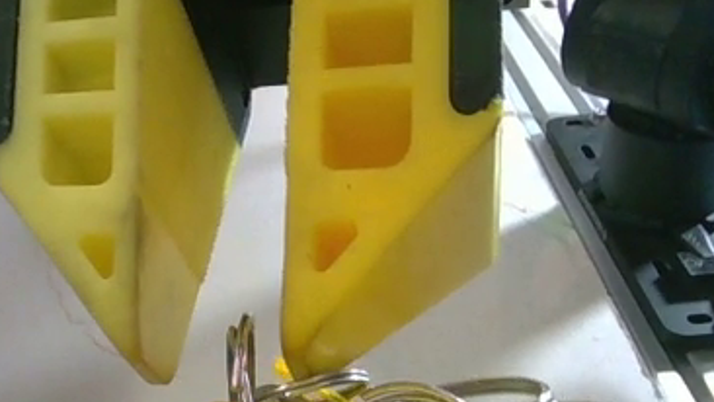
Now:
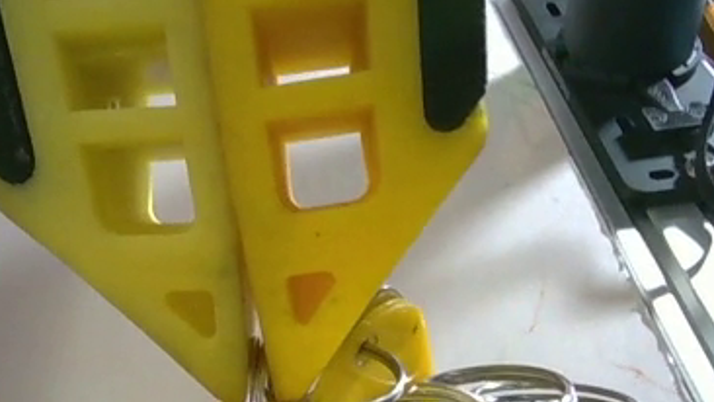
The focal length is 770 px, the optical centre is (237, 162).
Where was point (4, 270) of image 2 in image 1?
[62, 386]
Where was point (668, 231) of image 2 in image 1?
[708, 375]
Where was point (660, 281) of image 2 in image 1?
out of view
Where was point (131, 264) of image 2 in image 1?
moved
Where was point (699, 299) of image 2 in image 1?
out of view
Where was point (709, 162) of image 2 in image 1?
out of view
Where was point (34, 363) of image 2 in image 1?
out of view
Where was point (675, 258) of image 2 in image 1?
out of view
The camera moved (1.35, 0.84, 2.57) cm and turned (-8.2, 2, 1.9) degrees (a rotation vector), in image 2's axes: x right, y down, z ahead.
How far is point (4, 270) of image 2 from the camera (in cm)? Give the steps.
In image 1: (62, 386)
Lens distortion: small
With the camera's turn undone = (62, 386) rotated by (8.2, -2, -1.9) degrees = (45, 278)
Parallax in x = 45 - 4 = 41 px
Pixels from centre = 45 - 237 = -192 px
Depth = (focal length × move right - pixels from centre × move ahead) / parallax = (770 × 1.35 - (-192) × 2.57) / 41 = (1039.5 - (-493.44)) / 41 = 1532.94 / 41 = 37.4 cm
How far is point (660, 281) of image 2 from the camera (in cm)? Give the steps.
In image 1: out of view, so can't triangulate
Estimated depth ≈ 30.9 cm
